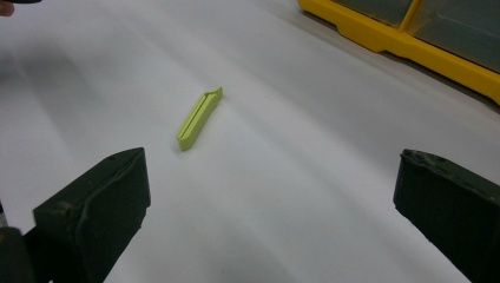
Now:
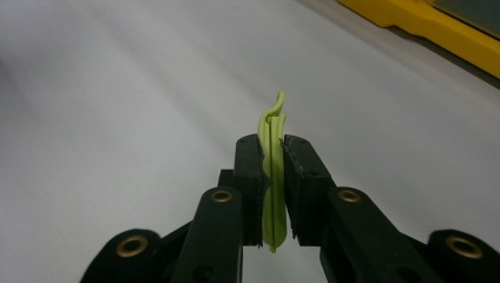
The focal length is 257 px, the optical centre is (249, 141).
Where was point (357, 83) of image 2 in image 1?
[359, 87]
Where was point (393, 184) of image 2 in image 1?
[393, 156]
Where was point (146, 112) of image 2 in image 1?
[191, 99]
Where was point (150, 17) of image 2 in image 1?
[191, 36]
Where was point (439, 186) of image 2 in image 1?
hidden
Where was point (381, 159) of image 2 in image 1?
[382, 139]
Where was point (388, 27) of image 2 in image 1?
[381, 52]
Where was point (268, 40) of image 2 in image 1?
[286, 56]
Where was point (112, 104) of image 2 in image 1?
[162, 92]
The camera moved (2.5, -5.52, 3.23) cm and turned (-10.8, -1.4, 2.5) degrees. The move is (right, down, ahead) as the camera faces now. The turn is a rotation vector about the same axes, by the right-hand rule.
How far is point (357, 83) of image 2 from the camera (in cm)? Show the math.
Same point in image 1: (359, 87)
Lens distortion: small
Without the rotation = (359, 87) rotated by (10.8, 1.4, -2.5) degrees = (370, 27)
Shift in y = 27 - 83 = -56 px
Pixels from centre = 27 - 141 = -114 px
Depth = (focal length * move down - pixels from centre * move ahead) / shift = (257 * (-5.52) - (-114) * 3.23) / (-56) = (-1418.64 - (-368.22)) / (-56) = -1050.42 / (-56) = 18.8 cm
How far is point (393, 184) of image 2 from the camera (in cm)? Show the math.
Same point in image 1: (393, 156)
Lens distortion: small
Without the rotation = (393, 156) rotated by (10.8, 1.4, -2.5) degrees = (402, 101)
Shift in y = 101 - 184 = -83 px
Pixels from centre = 101 - 141 = -40 px
Depth = (focal length * move down - pixels from centre * move ahead) / shift = (257 * (-5.52) - (-40) * 3.23) / (-83) = (-1418.64 - (-129.2)) / (-83) = -1289.44 / (-83) = 15.5 cm
